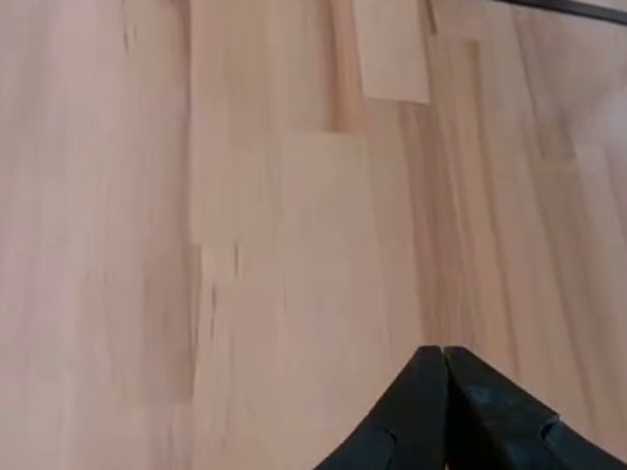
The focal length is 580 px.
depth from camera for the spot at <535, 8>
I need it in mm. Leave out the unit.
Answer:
393
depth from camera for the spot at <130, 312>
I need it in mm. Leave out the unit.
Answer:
263
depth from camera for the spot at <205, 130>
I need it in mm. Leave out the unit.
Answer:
304
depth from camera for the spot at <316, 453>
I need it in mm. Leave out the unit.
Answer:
256
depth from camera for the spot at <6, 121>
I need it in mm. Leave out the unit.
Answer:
285
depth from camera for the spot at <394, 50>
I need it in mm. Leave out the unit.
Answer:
351
